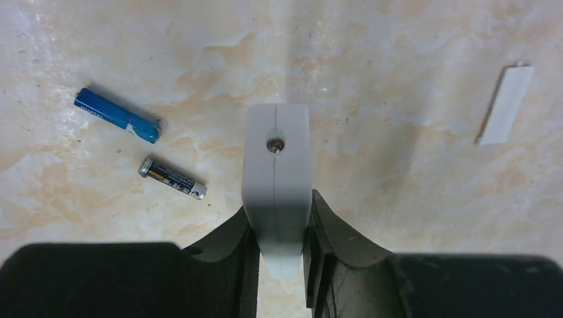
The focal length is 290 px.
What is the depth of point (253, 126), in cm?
8.7
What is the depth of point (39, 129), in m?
0.152
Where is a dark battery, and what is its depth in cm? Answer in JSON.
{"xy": [153, 169], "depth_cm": 16.9}
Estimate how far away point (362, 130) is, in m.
0.200
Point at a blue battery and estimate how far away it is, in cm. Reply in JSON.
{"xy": [90, 102], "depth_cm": 14.3}
